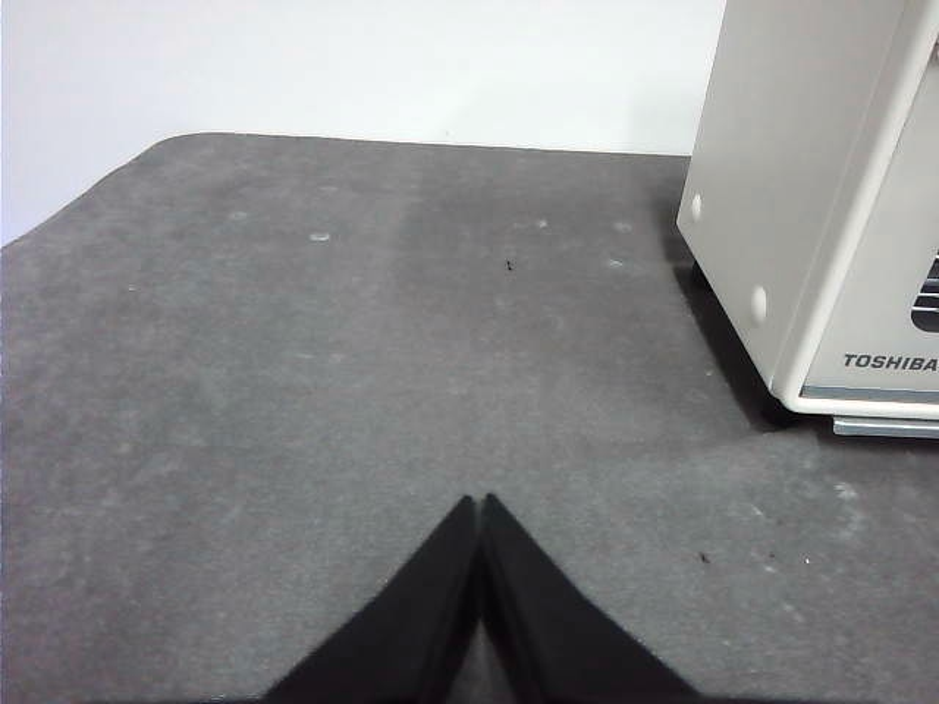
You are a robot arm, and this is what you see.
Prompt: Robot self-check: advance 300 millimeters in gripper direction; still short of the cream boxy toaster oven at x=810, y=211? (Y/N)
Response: N

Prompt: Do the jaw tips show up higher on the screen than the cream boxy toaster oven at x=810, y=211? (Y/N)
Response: N

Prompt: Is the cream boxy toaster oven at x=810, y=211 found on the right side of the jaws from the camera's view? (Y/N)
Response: Y

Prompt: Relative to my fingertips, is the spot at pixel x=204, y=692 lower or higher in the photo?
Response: lower

